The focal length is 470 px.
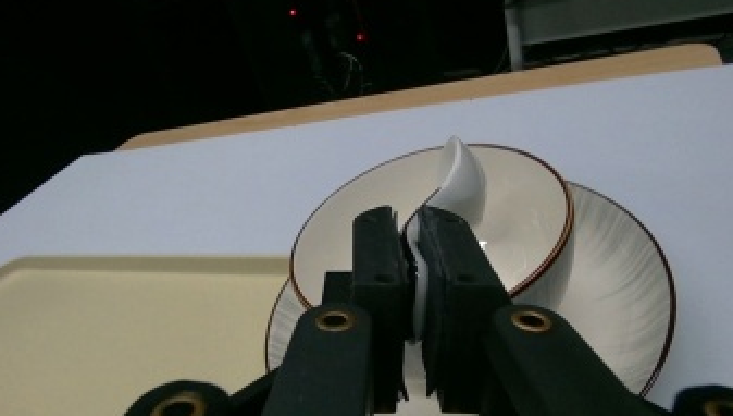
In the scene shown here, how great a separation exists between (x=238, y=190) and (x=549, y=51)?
1.505 m

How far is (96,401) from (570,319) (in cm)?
26.8

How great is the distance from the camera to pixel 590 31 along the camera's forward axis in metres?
1.516

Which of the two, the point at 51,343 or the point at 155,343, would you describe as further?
the point at 51,343

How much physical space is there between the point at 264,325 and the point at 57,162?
1.063 metres

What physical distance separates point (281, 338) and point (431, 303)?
0.161 meters

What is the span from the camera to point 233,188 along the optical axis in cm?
44.9

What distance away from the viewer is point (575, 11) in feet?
4.911

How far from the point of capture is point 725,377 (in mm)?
181

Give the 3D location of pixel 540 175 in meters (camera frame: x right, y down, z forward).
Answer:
(0.070, -0.013, 0.192)

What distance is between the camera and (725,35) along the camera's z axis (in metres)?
1.457

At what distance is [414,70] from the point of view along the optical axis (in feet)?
5.794

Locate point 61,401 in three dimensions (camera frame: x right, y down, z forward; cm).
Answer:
(-18.8, 11.9, 28.3)

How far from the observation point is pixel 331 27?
1.898 meters

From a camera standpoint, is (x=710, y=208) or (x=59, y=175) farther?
(x=59, y=175)

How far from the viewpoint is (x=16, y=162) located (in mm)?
1017

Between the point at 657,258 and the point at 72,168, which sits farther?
the point at 72,168
